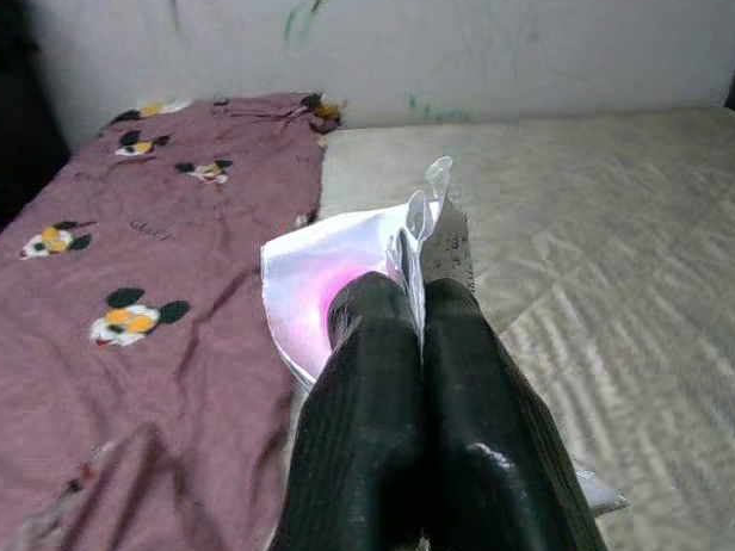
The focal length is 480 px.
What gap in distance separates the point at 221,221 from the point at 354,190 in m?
0.284

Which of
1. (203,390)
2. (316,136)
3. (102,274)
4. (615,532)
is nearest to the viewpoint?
(615,532)

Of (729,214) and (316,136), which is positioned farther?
(316,136)

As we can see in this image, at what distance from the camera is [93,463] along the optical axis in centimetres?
42.0

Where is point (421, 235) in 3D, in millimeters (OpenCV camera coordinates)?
(12, -8, 104)

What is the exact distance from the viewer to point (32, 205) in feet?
3.157

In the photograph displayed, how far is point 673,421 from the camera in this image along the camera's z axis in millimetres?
529

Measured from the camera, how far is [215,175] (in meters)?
1.023

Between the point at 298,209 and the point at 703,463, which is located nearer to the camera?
the point at 703,463

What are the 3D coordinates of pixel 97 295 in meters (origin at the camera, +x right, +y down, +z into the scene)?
(-0.410, 0.030, 0.731)

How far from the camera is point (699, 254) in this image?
78.4 centimetres

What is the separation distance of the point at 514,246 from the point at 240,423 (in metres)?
0.533

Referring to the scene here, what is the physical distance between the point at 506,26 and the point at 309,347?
1304 millimetres

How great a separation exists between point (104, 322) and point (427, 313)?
71.2 cm

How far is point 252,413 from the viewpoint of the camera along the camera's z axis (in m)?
0.520

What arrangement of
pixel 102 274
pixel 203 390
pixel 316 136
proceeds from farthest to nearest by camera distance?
pixel 316 136 > pixel 102 274 > pixel 203 390

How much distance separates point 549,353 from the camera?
61.7cm

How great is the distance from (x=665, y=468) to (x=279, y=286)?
0.517 m

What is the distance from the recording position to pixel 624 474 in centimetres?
48.2

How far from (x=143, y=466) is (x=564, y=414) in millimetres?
433

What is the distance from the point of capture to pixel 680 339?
2.070ft

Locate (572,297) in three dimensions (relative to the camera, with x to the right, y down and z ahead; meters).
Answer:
(0.297, 0.033, 0.705)

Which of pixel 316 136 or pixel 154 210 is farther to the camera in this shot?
pixel 316 136
